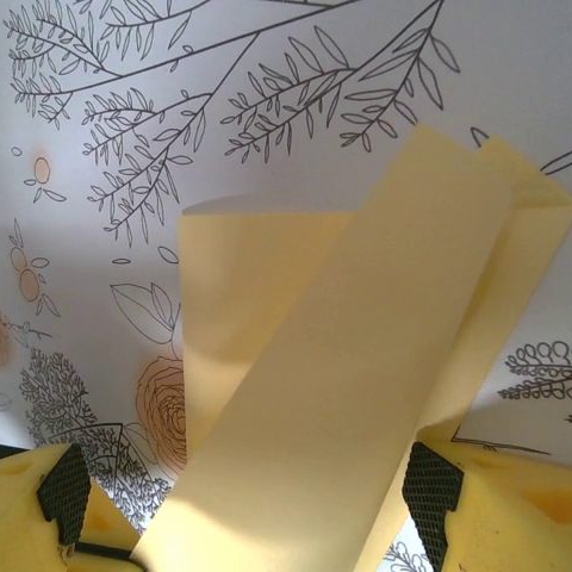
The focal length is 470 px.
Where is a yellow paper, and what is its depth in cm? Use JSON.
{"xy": [281, 491], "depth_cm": 8.7}
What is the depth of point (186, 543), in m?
0.093
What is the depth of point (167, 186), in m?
0.115
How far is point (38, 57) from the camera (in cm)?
13.4
